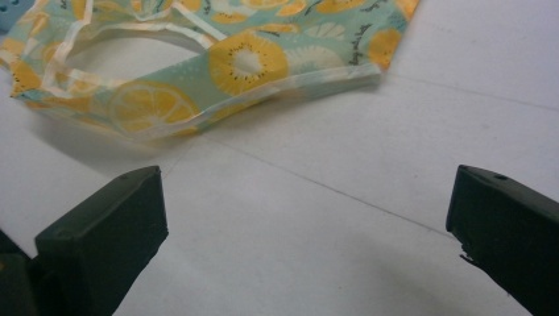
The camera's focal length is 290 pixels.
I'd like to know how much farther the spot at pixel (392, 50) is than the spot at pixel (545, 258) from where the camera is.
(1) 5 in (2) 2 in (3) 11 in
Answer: 1
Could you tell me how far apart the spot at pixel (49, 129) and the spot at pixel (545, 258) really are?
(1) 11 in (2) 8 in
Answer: 1
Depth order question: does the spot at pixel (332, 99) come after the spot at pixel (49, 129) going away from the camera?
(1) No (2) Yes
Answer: 1
